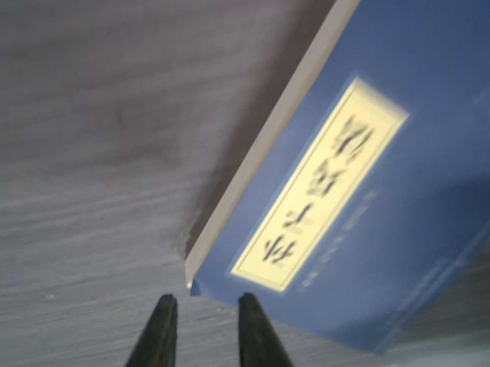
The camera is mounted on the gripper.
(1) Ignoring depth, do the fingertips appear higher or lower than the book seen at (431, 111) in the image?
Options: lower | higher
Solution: lower
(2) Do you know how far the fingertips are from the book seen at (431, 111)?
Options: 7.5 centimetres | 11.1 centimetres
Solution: 11.1 centimetres
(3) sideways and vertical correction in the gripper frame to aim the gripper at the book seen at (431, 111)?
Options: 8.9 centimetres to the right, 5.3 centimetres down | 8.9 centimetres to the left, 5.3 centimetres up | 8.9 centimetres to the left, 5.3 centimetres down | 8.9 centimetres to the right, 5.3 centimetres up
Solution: 8.9 centimetres to the right, 5.3 centimetres up
